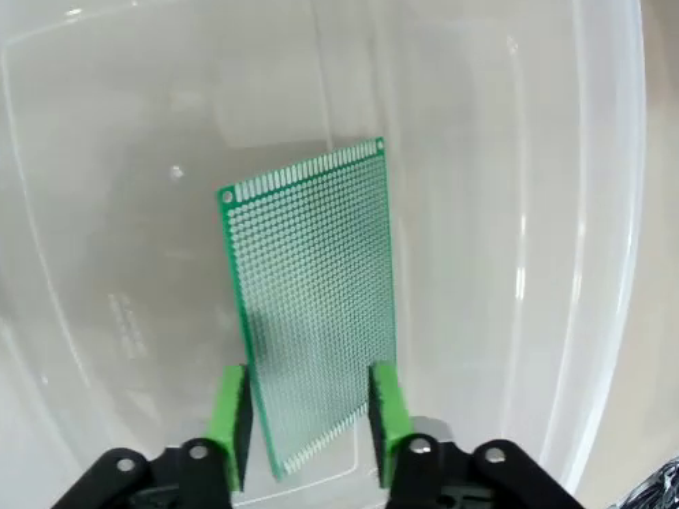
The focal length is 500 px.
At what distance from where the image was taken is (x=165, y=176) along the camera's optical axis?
165mm

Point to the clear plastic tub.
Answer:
(584,179)

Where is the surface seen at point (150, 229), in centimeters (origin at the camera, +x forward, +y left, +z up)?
(17.0, 6.8, 0.9)

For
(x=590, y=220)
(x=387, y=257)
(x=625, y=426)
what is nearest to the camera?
(x=387, y=257)

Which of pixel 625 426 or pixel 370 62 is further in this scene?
pixel 625 426

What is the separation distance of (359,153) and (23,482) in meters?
0.215

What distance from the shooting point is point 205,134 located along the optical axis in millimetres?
165

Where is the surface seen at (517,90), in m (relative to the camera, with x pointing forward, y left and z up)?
(0.202, -0.080, 0.072)

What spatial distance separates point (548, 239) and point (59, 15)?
238 millimetres

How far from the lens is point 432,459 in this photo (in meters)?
0.099

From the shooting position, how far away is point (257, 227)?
0.152m

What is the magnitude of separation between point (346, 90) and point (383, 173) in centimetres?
3.5

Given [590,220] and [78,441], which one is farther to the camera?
[590,220]

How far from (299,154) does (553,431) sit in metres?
0.264

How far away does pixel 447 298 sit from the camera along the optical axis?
22.7 cm

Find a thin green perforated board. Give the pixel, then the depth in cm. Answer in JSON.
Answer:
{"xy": [310, 298], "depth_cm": 17.6}

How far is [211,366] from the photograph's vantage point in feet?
0.651

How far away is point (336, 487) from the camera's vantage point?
0.817ft

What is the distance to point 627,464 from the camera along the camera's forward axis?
395mm
